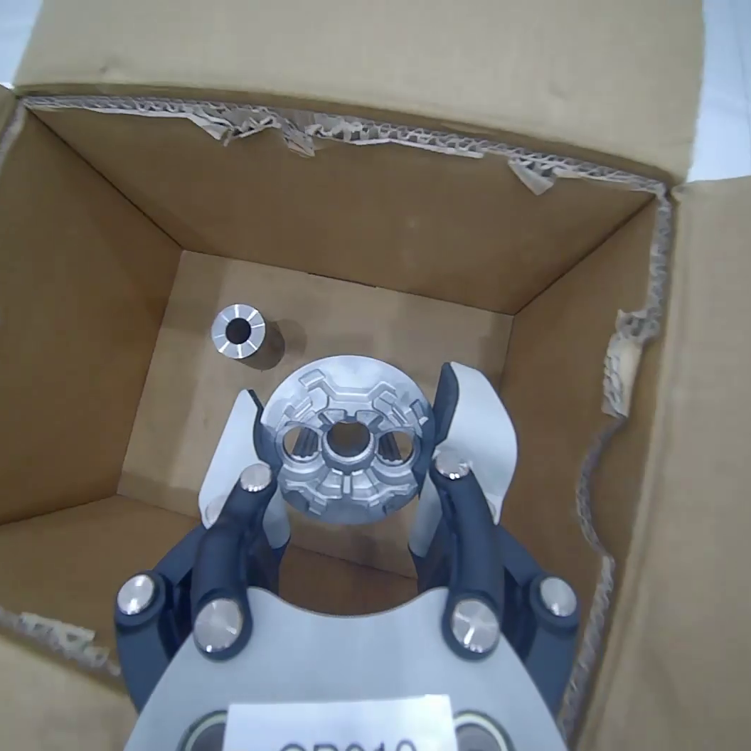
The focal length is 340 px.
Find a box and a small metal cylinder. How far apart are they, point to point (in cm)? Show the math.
Box: pixel (478, 210), depth ≈ 16.2 cm
Small metal cylinder: pixel (245, 337), depth ≈ 25.0 cm
Offset in the image plane ≈ 15.1 cm
Depth offset = 25.0 - 16.2 = 8.8 cm
Distance = √(offset in the image plane² + depth offset²) = √(15.1² + 8.8²) = 17.5 cm
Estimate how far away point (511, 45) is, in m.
0.121
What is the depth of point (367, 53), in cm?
12.6
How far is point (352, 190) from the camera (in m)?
0.171
